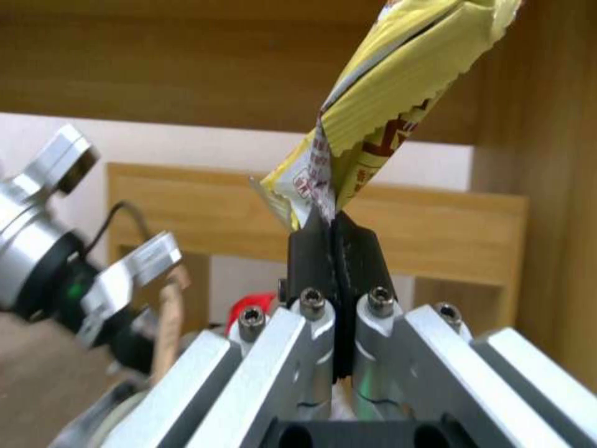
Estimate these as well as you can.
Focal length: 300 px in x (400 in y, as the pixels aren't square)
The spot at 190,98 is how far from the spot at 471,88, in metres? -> Approx. 0.626 metres
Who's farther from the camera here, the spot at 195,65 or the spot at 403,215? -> The spot at 195,65
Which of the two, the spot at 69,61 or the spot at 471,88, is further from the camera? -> The spot at 69,61
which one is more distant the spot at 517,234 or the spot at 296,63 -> The spot at 296,63
